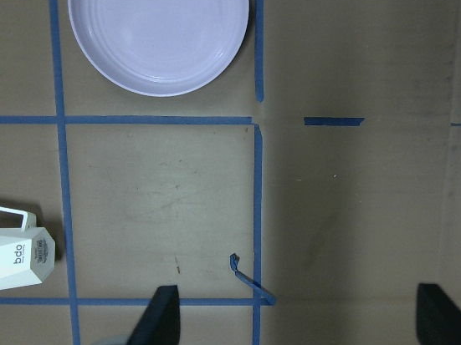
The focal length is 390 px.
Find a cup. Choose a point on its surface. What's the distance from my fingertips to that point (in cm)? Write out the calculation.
Where the fingertips would meet: pixel (300, 288), depth: about 16.0 cm
Cup: pixel (27, 247), depth: about 43.5 cm
Forward = object depth - fingertip depth = 43.5 - 16.0 = 27.5 cm
Right of the fingertips: about -28.6 cm
Down from the fingertips: about 5.3 cm
Total distance = sqrt(forward^2 + right^2 + down^2) = sqrt(27.5^2 + (-28.6)^2 + 5.3^2) = 40.0 cm
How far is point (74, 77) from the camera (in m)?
0.463
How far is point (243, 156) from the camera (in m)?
0.482
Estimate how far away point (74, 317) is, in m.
0.511
